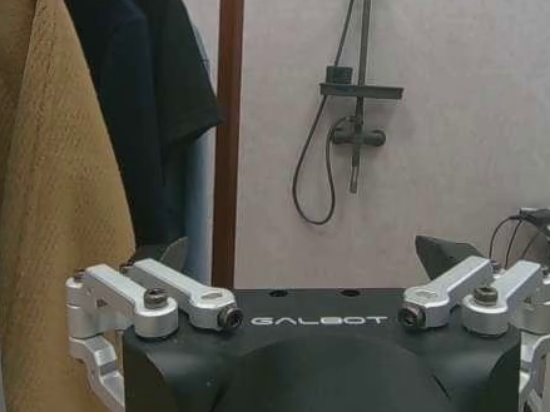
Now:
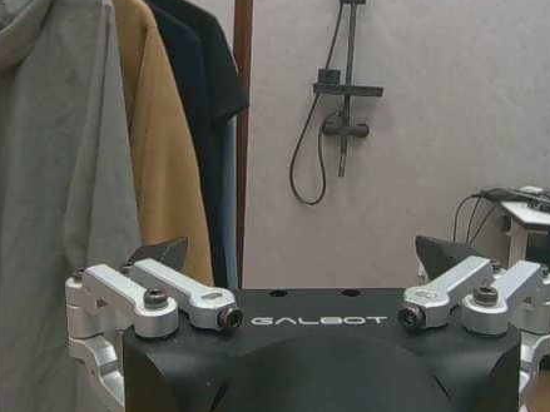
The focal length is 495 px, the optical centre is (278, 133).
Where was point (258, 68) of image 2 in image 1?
[256, 65]
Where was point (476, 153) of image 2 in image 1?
[512, 165]
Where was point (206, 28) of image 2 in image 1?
[158, 1]
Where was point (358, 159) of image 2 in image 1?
[373, 172]
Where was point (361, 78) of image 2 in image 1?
[376, 77]
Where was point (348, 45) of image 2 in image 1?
[362, 39]
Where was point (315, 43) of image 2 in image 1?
[322, 36]
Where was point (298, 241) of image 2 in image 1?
[303, 265]
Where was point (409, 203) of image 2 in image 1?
[431, 223]
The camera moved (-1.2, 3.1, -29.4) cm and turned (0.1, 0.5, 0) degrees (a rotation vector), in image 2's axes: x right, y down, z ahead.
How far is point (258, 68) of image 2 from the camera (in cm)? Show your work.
Match in image 1: (256, 65)
Lens distortion: small
With the camera's turn undone = (256, 65) rotated by (-0.1, -0.5, 0) degrees = (252, 66)
Disparity in x = 252 − 258 = -6 px, too small to triangulate
Depth ≈ 210.6 cm
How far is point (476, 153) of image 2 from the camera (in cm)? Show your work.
Match in image 1: (512, 165)
Lens distortion: small
With the camera's turn undone = (512, 165) rotated by (-0.1, -0.5, 0) degrees = (507, 166)
Disparity in x = 507 − 476 = 31 px
Pixels from centre = 507 − 278 = 229 px
Depth = (focal length × move right − pixels from centre × move ahead) / disparity = (495 × (-1.2) − 229 × (-29.4)) / 31 = (-594 − (-6732.6)) / 31 = 6138.6 / 31 = 198.0 cm
